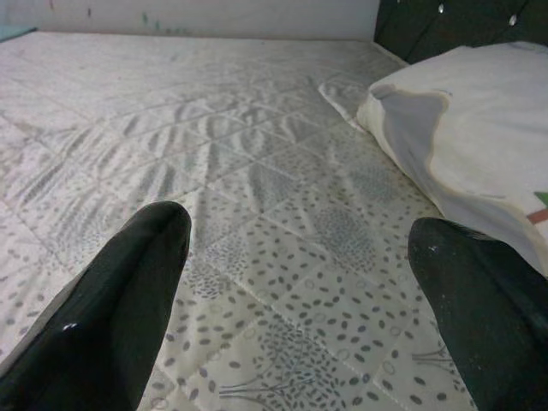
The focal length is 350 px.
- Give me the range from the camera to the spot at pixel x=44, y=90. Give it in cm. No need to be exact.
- It's 74 cm away.
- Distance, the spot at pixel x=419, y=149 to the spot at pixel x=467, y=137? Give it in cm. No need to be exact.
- Just about 7 cm.
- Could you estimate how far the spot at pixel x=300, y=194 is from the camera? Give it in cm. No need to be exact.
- It's roughly 47 cm from the lens.
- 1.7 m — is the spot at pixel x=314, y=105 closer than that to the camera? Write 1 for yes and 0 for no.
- 1
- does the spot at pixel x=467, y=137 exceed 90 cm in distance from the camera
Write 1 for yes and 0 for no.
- 0
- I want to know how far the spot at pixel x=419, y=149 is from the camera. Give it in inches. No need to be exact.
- Close to 18 in.
